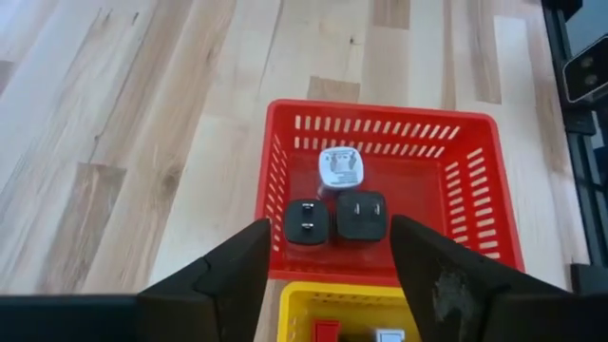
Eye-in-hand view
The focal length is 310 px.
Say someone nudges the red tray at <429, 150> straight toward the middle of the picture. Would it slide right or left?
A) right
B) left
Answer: B) left
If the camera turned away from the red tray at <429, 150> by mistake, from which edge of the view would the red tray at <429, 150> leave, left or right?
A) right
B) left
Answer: A) right
